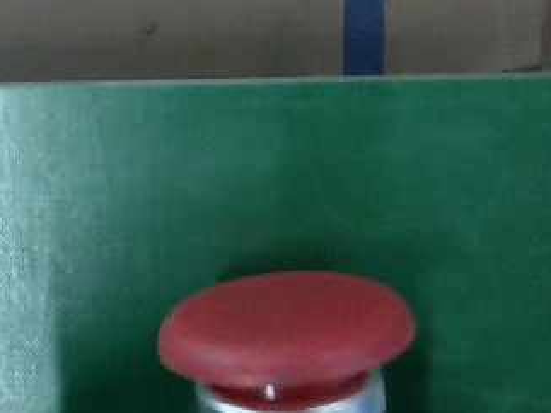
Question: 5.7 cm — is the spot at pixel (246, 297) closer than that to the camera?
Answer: No

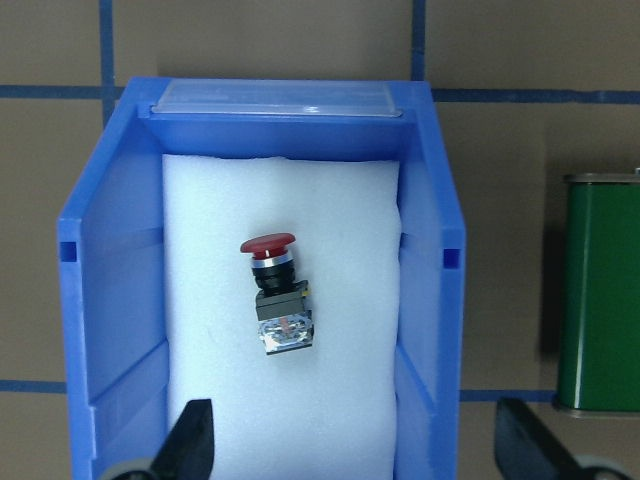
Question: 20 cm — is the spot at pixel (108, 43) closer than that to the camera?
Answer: No

